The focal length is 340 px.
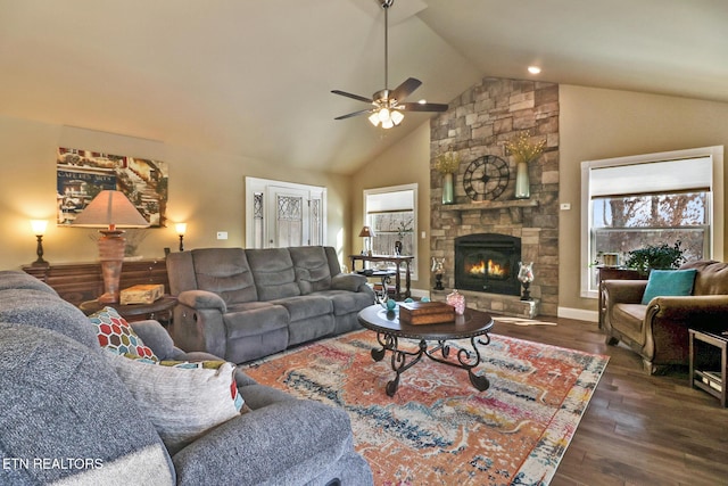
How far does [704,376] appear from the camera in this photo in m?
2.53

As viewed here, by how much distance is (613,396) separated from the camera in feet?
8.21

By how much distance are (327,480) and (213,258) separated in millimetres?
3137

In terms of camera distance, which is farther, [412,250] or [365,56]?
[412,250]

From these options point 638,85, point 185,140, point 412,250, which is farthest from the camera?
point 412,250

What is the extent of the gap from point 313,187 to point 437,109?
3.82 m

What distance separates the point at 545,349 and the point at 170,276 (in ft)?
12.8

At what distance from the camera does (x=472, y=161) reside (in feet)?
19.2

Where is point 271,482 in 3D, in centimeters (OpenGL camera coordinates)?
(-24, -62, -88)

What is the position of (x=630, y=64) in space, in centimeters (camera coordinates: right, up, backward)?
(275, 184, -351)

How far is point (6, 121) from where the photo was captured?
3711mm

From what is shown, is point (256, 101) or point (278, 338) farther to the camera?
point (256, 101)

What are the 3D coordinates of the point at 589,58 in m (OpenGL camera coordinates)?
(2.46, 2.01, -3.71)

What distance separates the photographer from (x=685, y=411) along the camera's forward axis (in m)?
2.28

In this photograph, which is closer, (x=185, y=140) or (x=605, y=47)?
(x=605, y=47)

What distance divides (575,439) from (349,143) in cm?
559

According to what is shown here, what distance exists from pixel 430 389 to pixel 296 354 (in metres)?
1.41

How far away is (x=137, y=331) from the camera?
1874mm

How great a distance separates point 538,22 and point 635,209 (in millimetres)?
2800

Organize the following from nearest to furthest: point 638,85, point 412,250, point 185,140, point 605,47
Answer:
1. point 605,47
2. point 638,85
3. point 185,140
4. point 412,250

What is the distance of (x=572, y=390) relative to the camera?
257 centimetres

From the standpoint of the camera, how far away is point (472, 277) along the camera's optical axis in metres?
5.86

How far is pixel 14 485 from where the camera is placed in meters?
0.57
